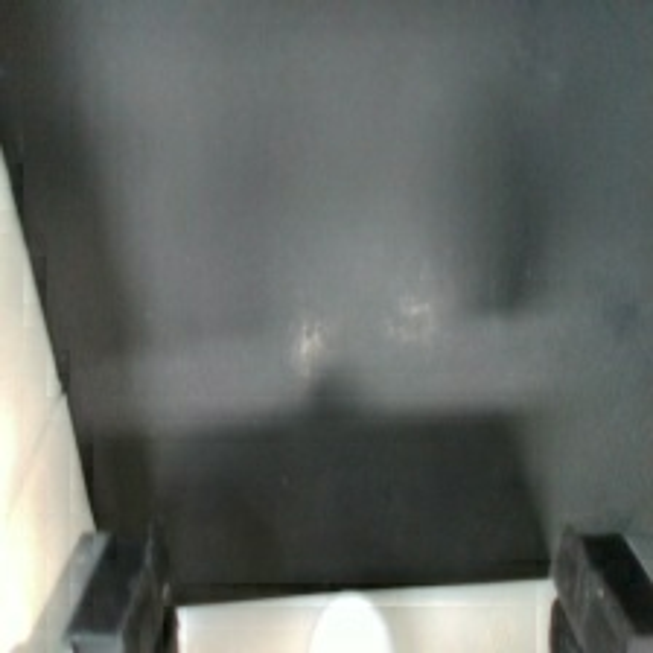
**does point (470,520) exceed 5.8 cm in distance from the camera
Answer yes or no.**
yes

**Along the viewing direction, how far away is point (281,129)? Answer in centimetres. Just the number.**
8.1

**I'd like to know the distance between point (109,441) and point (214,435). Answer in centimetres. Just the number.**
2.2

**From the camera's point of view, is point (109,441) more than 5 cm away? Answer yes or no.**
yes

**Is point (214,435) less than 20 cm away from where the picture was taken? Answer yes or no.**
yes

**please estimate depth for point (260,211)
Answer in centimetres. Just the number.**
8.6

